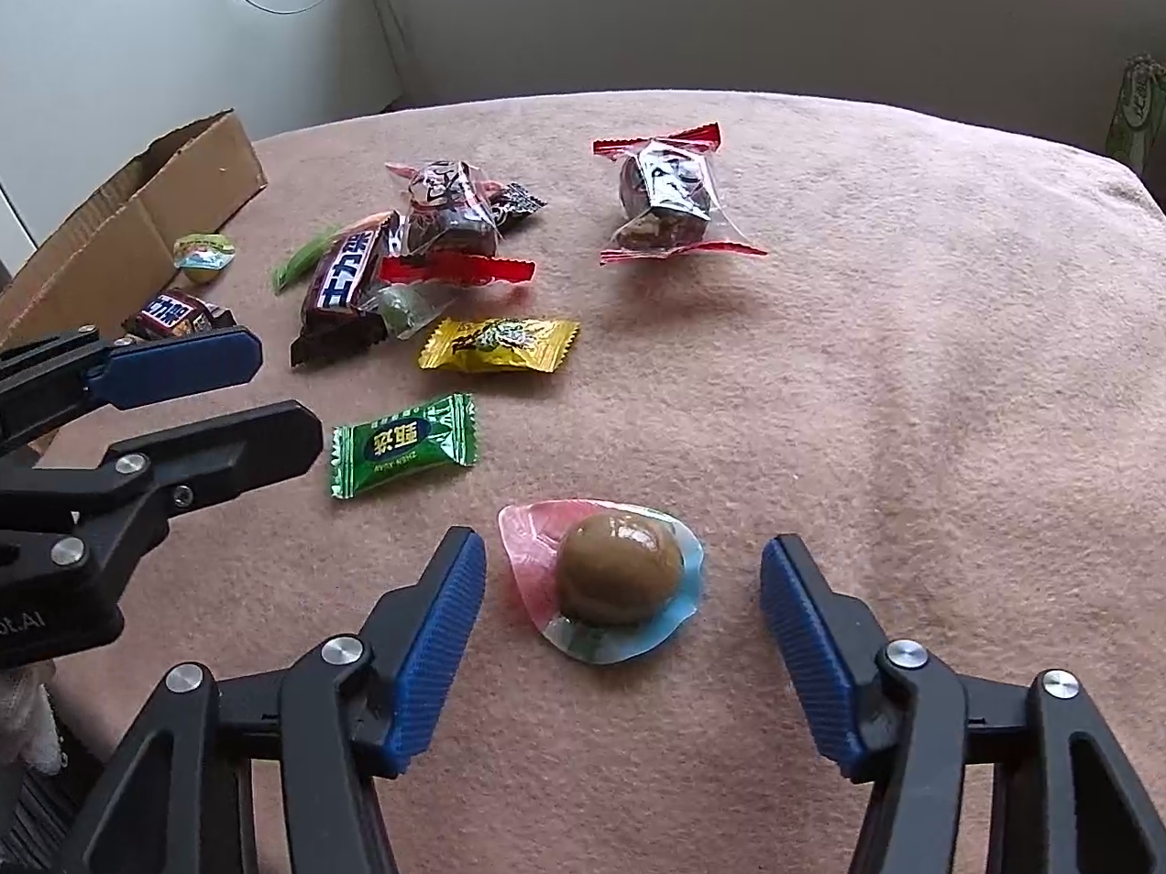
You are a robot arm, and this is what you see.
Work out whether the yellow foil candy packet at [474, 345] or the brown egg-shaped snack at [621, 564] is the more distant one. Reply in plain English.
The yellow foil candy packet is the more distant one.

For my lab report, what is the width of the brown egg-shaped snack at [621, 564] (inches)? Reply in plain English.
I'd say 1.1 in.

